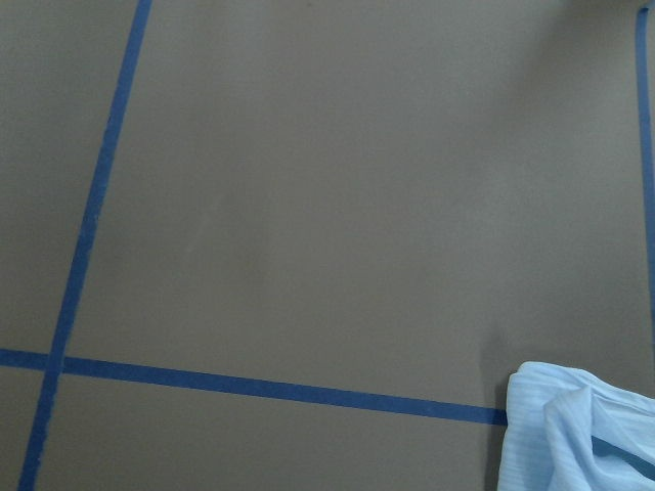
Depth-wise, which is further back, pixel (593, 223) or pixel (14, 307)? Tell me briefly.
Answer: Pixel (593, 223), it's more distant.
Where along the depth axis is pixel (338, 112), counting from the camera? Tell me briefly.
Answer: Maybe 347 mm.
How far from the camera would you say pixel (469, 370) is? Tell me briefly.
Answer: Maybe 311 mm.
What distance is there between pixel (14, 307) and pixel (338, 112)? Tell me briefly.
Answer: approx 247 mm
Estimate the real-world distance between pixel (106, 227) and pixel (593, 223). Tell me briefly.
Answer: Close to 341 mm.
What is the direct line distance between pixel (330, 435) and pixel (469, 370)? Tell me briefly.
Answer: Straight line: 99 mm.
What distance separates pixel (106, 227) from the camera? Tell me briefly.
Answer: It's about 307 mm away.
How far is pixel (547, 325) from where the picture was taken? Tell me briefly.
Answer: Roughly 327 mm.
